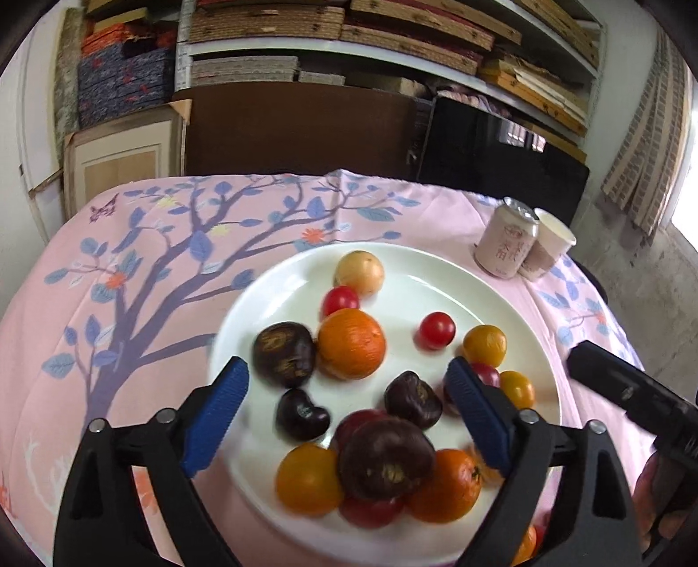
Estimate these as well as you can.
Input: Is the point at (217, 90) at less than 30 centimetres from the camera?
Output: Nope.
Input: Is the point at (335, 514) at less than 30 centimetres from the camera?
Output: Yep.
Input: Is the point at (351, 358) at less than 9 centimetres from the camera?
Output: Nope.
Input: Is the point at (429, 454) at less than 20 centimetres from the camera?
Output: Yep.
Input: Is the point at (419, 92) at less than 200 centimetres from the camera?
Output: Yep.
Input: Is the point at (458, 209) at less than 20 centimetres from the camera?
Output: Nope.
